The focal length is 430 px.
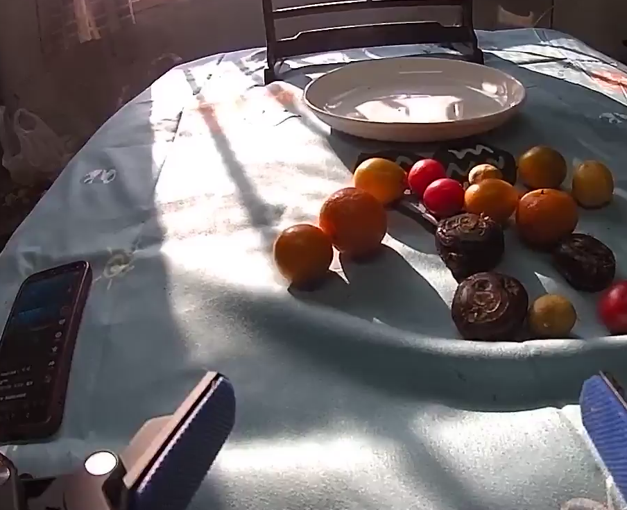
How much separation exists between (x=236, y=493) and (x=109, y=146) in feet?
1.576

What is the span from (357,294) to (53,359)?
0.713 feet

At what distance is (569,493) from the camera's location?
0.128m

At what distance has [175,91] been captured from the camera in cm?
66.3

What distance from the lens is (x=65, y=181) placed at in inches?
17.95

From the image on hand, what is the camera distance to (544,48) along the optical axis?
2.150ft

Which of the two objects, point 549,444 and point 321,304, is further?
point 321,304

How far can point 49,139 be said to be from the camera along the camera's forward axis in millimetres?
1109

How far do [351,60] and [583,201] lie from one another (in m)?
0.530

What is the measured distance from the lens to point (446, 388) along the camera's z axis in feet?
0.645

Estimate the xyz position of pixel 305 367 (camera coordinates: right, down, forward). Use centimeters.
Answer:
(-0.6, 6.0, 22.7)

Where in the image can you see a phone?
[36, 351]

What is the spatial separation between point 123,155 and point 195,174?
139 mm

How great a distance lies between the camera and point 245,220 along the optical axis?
34.9 cm

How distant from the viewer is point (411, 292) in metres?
0.259

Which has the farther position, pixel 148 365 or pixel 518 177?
pixel 518 177

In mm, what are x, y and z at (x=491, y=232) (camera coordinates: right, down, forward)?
(112, -15, 254)

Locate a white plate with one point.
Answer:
(338,108)

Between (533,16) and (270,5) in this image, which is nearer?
(270,5)

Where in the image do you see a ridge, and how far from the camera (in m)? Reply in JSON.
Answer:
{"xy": [338, 327], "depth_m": 0.231}
